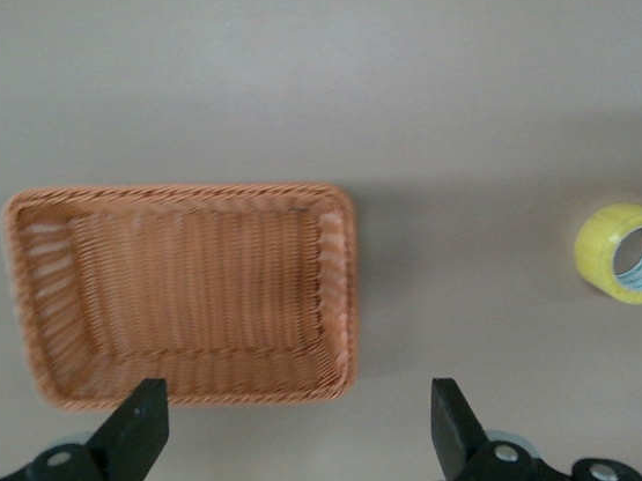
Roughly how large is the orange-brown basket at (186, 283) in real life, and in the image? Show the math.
Physical size ~ 34.3 cm
Edge pixels: (16, 298), (356, 292)
Size in the image = sqrt((356 - 16)**2 + (298 - 292)**2) = 340 px
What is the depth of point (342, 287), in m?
0.468
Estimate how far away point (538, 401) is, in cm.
58.1
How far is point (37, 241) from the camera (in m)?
0.457
